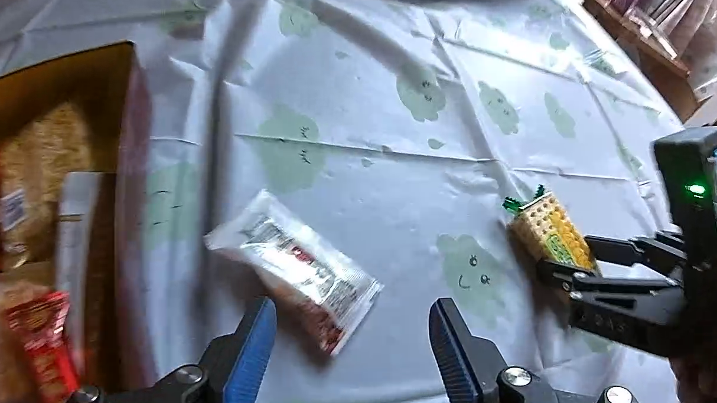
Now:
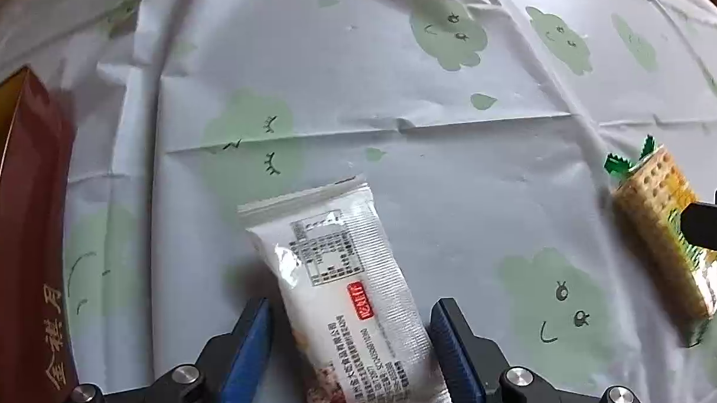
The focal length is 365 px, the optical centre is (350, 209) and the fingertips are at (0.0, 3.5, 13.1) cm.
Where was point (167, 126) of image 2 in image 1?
[233, 117]
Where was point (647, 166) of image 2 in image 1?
[534, 206]
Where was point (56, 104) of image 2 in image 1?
[141, 78]
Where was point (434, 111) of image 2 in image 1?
[405, 144]
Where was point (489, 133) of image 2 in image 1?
[438, 163]
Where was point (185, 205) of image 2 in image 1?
[246, 170]
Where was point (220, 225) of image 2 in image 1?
[269, 188]
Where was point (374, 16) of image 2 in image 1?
[372, 72]
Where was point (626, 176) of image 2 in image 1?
[518, 211]
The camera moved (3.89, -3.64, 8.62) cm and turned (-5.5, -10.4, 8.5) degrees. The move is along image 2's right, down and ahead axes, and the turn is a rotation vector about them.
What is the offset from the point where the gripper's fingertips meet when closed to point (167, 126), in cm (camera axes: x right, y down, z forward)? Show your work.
Same point in image 1: (233, 117)
Lens distortion: too large to triangulate
Depth by eye ≈ 15.4 cm
Right of the camera ≈ -8.7 cm
Down from the camera ≈ -3.9 cm
From the fingertips = (right, down, depth) − fingertips = (-8.7, -3.9, 15.4) − (0.0, 3.5, 13.1) = (-8.7, -7.4, 2.3) cm
Would the fingertips close on that exact spot? no
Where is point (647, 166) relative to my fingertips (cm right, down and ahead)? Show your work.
Same point in image 1: (534, 206)
Lens distortion: too large to triangulate
Depth by eye ≈ 13.6 cm
Right of the camera ≈ 14.8 cm
Down from the camera ≈ -2.1 cm
From the fingertips = (right, down, depth) − fingertips = (14.8, -2.1, 13.6) − (0.0, 3.5, 13.1) = (14.8, -5.6, 0.5) cm
Would the fingertips close on that exact spot? no
